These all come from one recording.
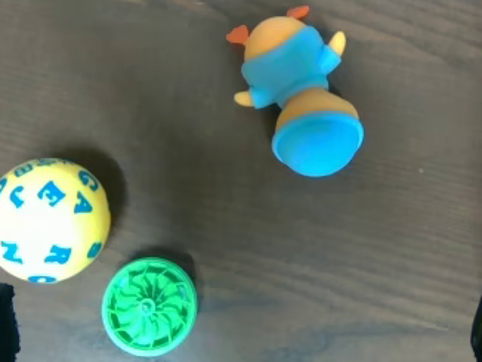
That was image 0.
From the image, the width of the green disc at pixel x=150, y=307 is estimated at 51 millimetres.
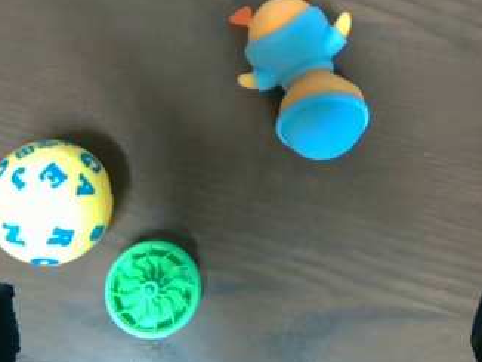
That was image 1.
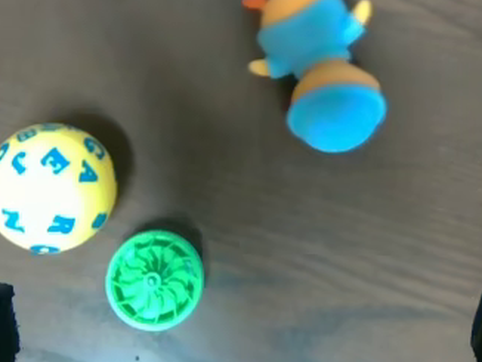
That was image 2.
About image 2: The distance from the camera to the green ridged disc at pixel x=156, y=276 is 250 millimetres.
